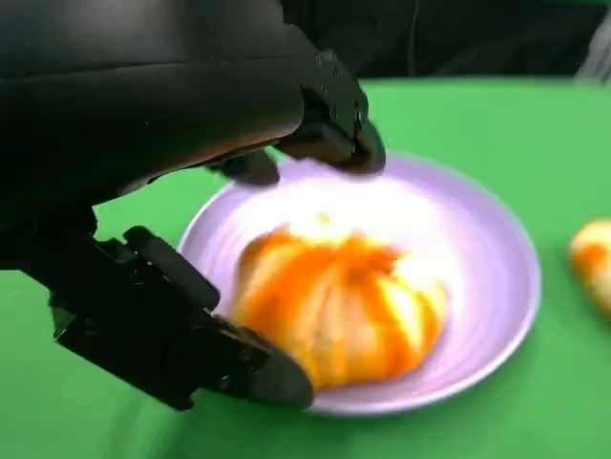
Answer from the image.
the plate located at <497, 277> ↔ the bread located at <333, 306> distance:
11.1 centimeters
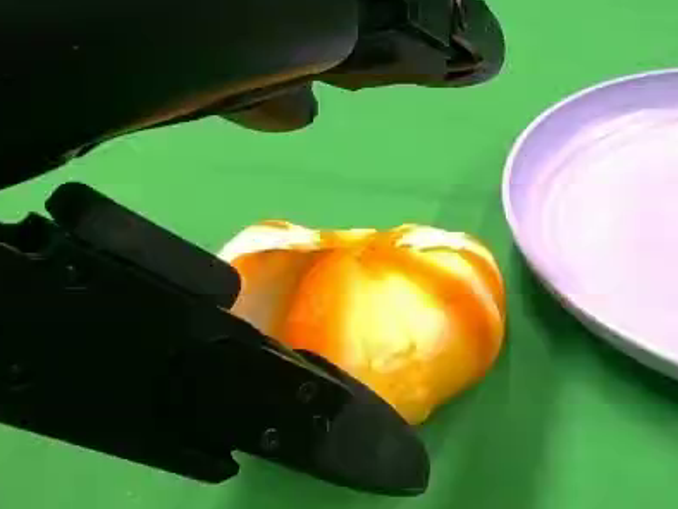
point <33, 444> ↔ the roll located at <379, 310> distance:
12.8 centimeters
